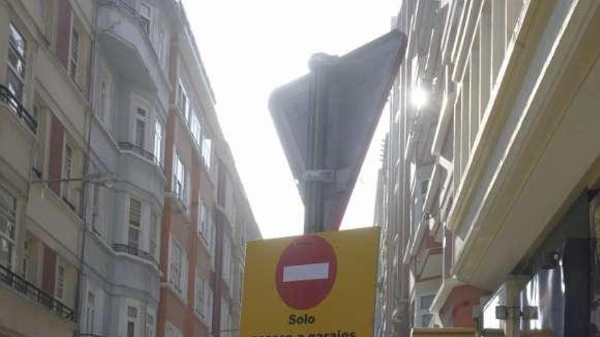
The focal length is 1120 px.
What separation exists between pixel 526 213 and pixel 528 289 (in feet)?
3.75

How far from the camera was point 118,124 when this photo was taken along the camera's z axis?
31203 mm

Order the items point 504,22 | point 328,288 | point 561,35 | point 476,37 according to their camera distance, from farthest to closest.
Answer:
point 476,37
point 504,22
point 561,35
point 328,288

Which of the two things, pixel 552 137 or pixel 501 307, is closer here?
pixel 552 137

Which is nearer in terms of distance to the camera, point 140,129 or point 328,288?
point 328,288

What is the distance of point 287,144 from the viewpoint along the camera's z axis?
5379 millimetres

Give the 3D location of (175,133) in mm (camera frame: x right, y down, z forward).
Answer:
(-4039, -1129, 36406)

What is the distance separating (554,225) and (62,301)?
59.0ft

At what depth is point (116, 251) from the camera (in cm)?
3022

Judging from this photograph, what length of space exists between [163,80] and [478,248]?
80.1ft

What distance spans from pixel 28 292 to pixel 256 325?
1849 centimetres

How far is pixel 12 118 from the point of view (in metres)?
21.6

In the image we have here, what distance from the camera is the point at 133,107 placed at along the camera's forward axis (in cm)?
3178

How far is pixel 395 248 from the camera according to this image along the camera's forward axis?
42531 mm

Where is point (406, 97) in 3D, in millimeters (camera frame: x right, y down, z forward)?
(3681, -2462, 38938)

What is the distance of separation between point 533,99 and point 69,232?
781 inches

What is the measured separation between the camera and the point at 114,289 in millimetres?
29891

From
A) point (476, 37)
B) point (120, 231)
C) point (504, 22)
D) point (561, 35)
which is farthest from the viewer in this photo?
point (120, 231)

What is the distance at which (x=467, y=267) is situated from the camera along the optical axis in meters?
12.0

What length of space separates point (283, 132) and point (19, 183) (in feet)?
58.1

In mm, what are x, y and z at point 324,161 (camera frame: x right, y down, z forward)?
(111, -31, 5133)

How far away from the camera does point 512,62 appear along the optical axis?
842 centimetres

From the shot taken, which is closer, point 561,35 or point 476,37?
point 561,35
